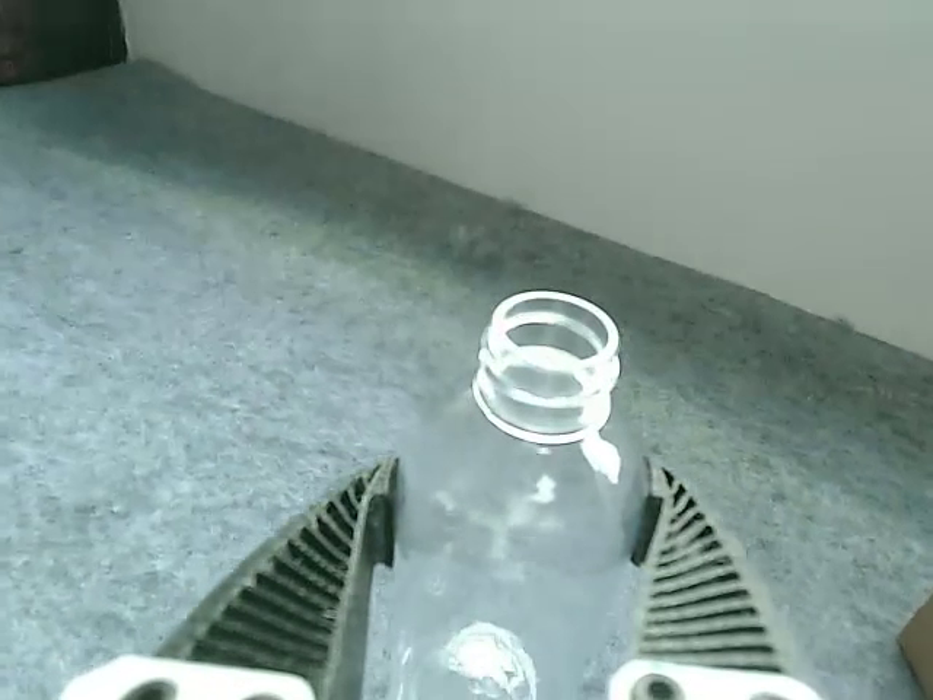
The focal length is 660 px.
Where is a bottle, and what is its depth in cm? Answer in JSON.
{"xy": [522, 489], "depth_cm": 10.2}
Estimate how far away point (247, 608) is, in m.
0.084
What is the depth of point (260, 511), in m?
0.266
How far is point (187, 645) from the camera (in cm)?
7.7
